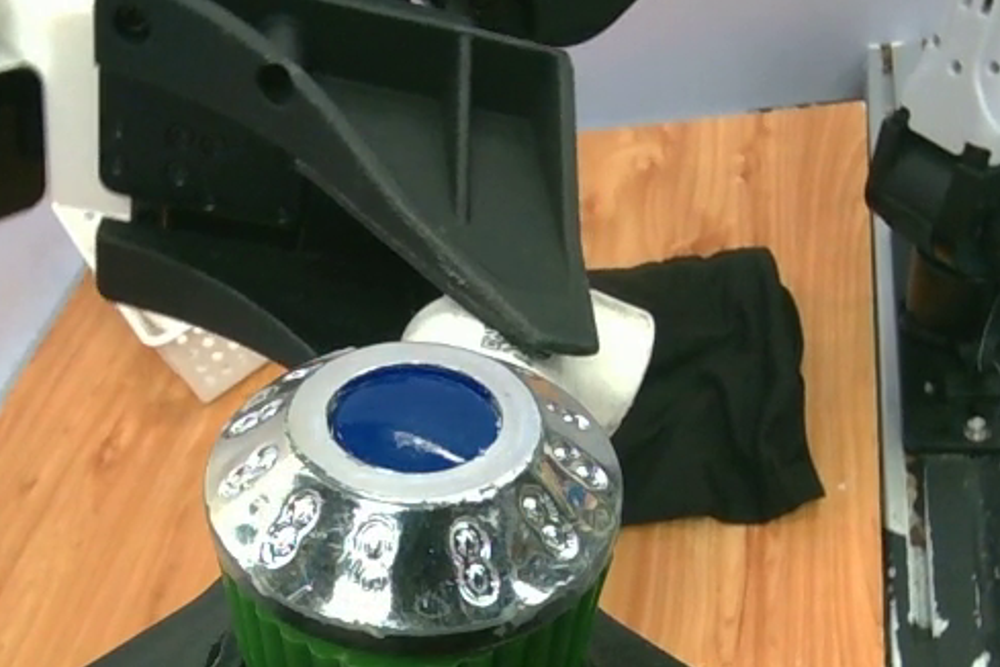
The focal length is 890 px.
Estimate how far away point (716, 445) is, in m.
0.51
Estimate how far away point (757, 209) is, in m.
0.65
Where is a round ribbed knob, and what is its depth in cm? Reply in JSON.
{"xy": [416, 481], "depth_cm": 7.0}
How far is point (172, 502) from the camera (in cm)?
65.0
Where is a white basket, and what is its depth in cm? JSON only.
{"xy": [211, 361], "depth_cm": 67.5}
